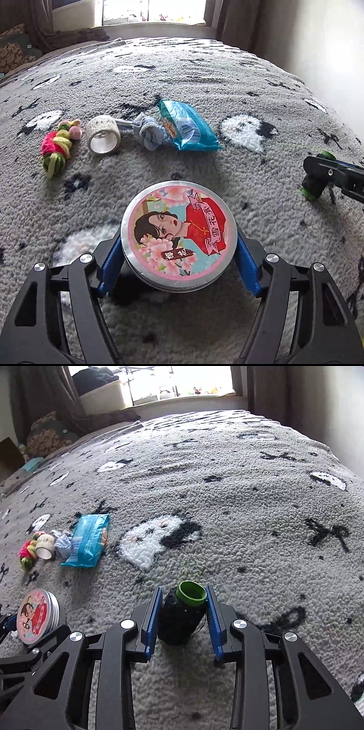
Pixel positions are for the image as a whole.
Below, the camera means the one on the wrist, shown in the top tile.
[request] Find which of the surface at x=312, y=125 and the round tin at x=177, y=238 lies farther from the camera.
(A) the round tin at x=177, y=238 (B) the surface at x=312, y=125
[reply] (B) the surface at x=312, y=125
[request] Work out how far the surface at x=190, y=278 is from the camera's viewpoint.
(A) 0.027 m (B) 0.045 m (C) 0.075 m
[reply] (C) 0.075 m
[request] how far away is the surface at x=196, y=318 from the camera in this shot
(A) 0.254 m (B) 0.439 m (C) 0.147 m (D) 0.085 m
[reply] (D) 0.085 m
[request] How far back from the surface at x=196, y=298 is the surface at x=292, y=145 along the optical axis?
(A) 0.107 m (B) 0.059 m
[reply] (A) 0.107 m
